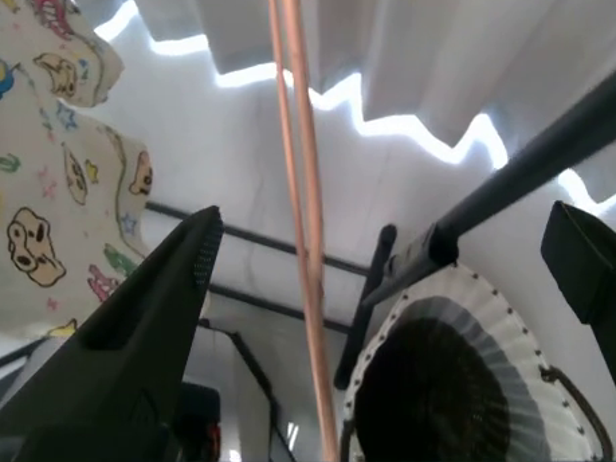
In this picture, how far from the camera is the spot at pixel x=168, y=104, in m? 1.162
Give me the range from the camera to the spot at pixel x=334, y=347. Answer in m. 1.064
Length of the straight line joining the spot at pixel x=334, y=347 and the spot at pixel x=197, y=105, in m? 0.711
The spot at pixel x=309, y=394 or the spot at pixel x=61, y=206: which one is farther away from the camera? spot at pixel x=309, y=394
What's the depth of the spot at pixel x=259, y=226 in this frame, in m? 1.124
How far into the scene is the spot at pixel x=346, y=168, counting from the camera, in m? 1.130
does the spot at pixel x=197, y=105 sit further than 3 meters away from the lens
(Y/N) N.
